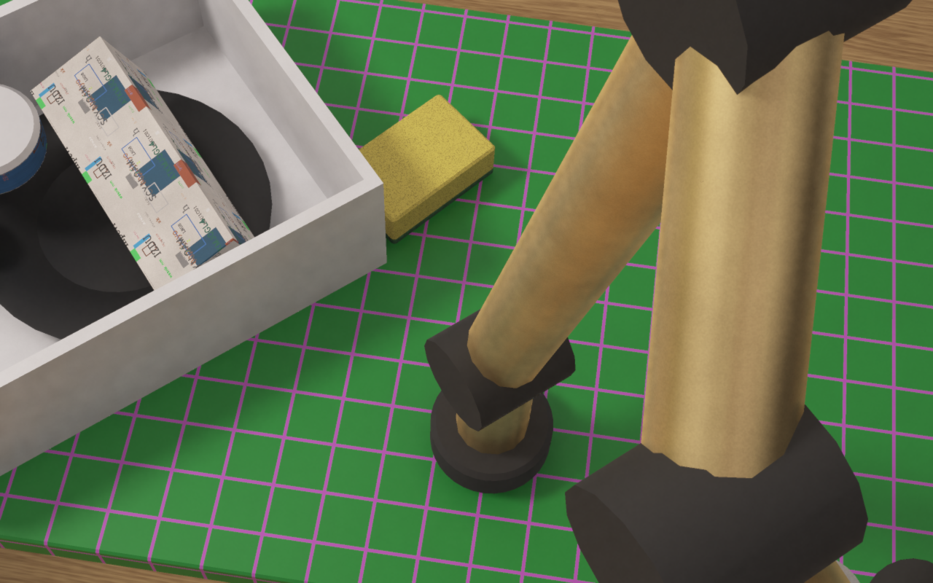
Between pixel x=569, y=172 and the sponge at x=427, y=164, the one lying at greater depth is the sponge at x=427, y=164.
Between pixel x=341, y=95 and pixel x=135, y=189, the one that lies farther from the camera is pixel x=341, y=95.
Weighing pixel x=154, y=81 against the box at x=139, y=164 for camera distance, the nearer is the box at x=139, y=164.
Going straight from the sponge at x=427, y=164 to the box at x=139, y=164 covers 231 mm.
